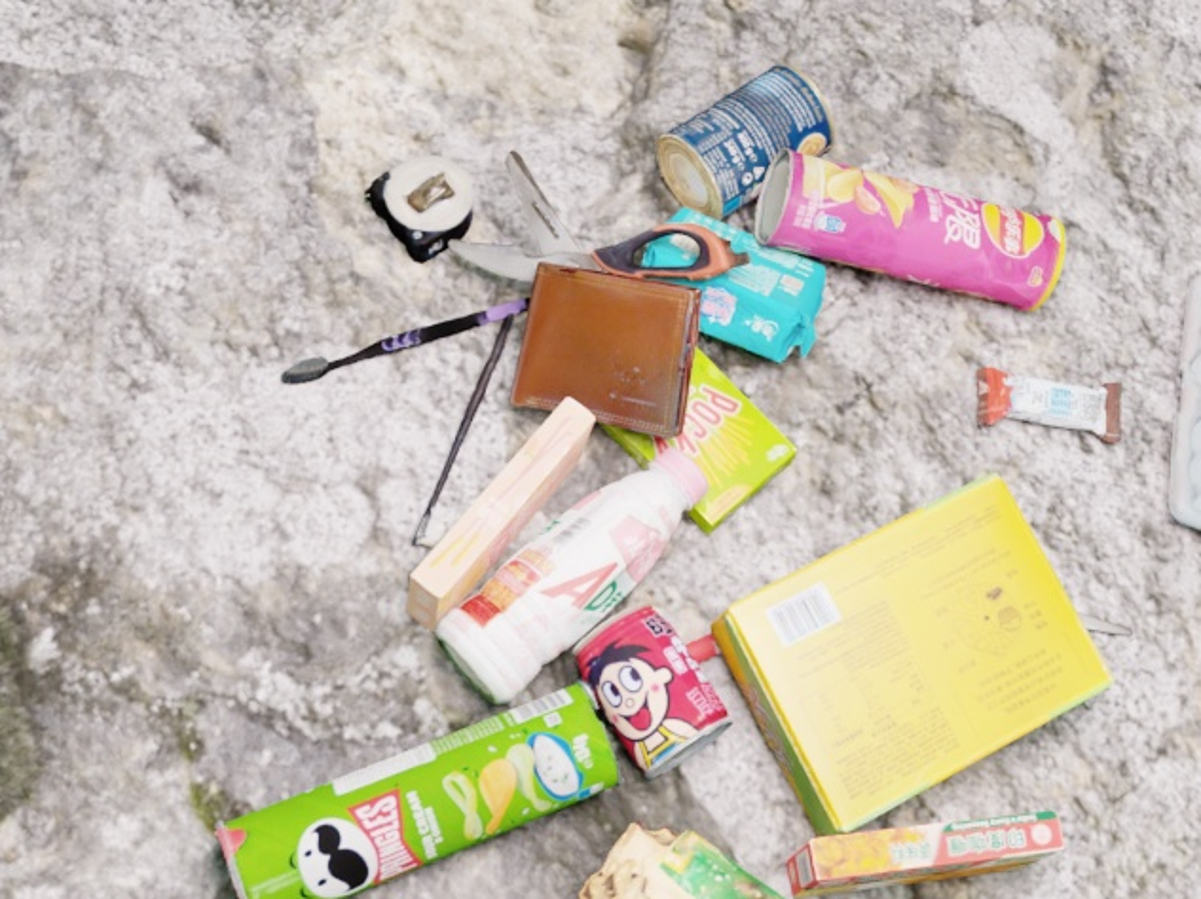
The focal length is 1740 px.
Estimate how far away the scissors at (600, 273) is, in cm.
117.0
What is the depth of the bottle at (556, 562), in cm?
111.4
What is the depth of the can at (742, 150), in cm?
126.0
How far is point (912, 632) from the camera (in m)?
1.078
